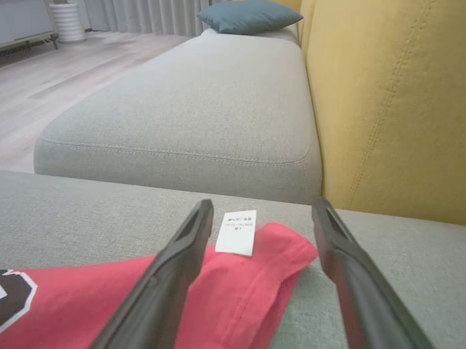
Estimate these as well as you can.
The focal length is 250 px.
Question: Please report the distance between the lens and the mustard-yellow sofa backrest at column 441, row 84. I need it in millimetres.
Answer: In camera coordinates, the mustard-yellow sofa backrest at column 441, row 84 has a depth of 264 millimetres.

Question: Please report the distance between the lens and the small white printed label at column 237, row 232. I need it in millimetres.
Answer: In camera coordinates, the small white printed label at column 237, row 232 has a depth of 175 millimetres.

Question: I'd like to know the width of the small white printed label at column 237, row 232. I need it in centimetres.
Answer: The true width of the small white printed label at column 237, row 232 is 2.5 centimetres.

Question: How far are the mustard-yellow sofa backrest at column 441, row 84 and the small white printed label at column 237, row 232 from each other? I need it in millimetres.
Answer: In the real scene, the mustard-yellow sofa backrest at column 441, row 84 and the small white printed label at column 237, row 232 are separated by 271 millimetres, point to point.

